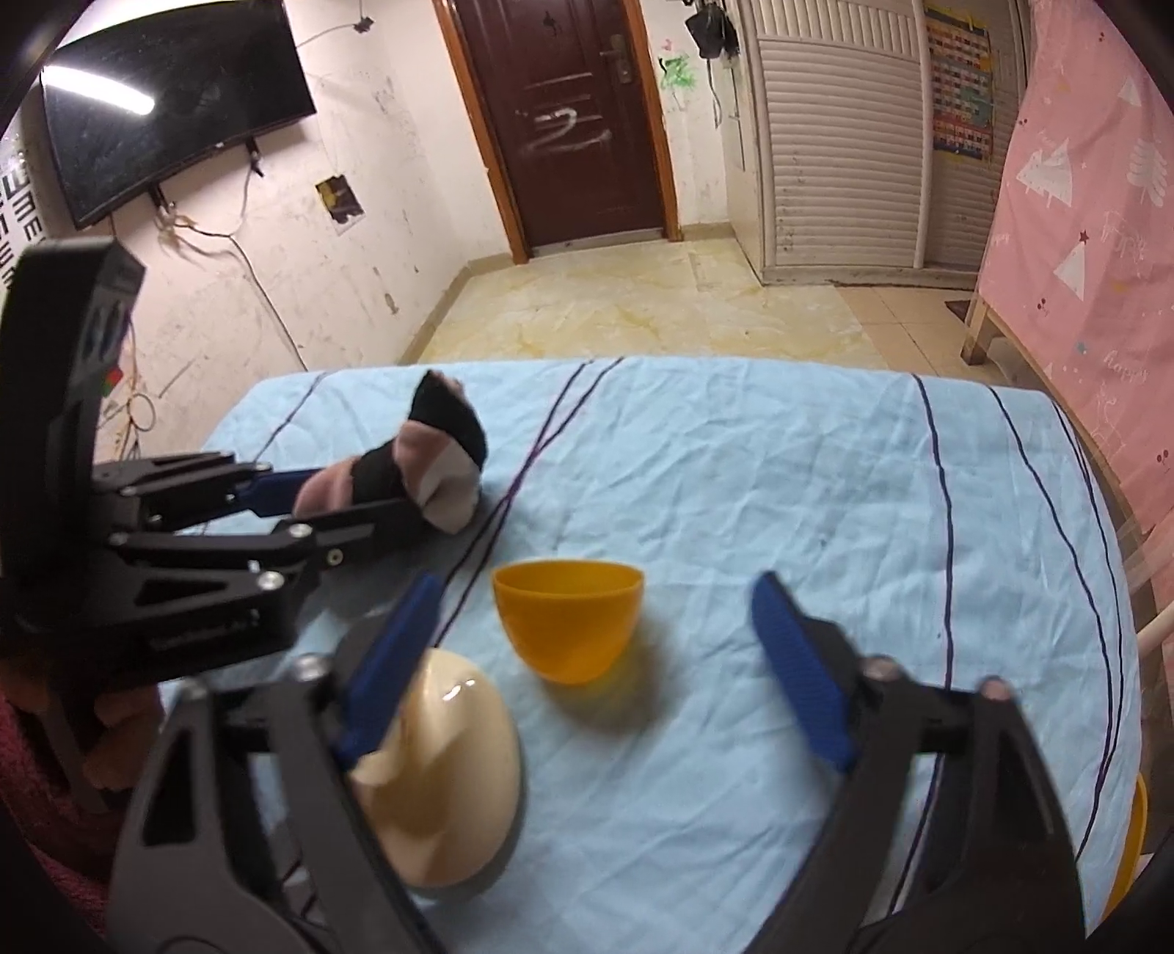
The width across the orange half-shell cup works out to 0.036 metres.
Of the brown door and the cream egg-shaped shell, the lower depth value goes to the cream egg-shaped shell.
The camera is separated from the orange half-shell cup by 0.104 metres.
